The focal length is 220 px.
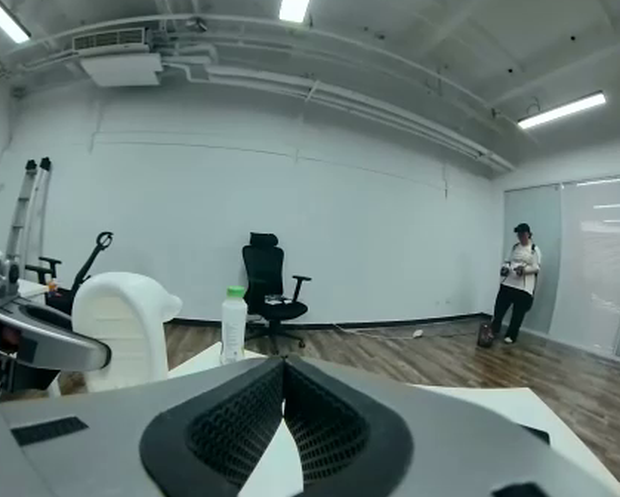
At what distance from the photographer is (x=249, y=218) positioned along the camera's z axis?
2.492 metres

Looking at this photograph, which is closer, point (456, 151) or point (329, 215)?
point (329, 215)

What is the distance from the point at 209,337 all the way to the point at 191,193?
5.343ft

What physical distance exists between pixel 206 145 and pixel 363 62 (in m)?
2.157

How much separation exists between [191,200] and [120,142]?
3.942 ft

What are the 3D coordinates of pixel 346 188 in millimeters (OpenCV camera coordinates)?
(488, -777, 2853)

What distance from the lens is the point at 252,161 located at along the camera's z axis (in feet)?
8.106

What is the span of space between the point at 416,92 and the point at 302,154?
83.97 inches

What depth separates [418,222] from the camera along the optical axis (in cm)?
322.9

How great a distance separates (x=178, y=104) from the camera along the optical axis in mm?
2155

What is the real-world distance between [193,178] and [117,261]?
4.350 ft

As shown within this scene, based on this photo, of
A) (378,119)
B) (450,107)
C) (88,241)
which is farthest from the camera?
(450,107)

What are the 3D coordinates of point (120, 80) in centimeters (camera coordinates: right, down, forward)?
(-216.4, -198.6, 169.2)

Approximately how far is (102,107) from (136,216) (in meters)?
1.599

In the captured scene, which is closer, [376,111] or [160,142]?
[160,142]

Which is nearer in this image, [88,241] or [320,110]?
[88,241]

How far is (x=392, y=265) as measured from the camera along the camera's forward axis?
311.3cm

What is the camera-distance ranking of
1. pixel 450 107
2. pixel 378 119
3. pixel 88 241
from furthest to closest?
1. pixel 450 107
2. pixel 378 119
3. pixel 88 241

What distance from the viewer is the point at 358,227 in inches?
115.07

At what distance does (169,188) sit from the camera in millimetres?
2195

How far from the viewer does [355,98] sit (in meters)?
2.256

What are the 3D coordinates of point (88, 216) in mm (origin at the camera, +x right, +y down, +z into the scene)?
(-2600, -374, 1898)

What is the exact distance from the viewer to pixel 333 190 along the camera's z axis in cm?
279.6
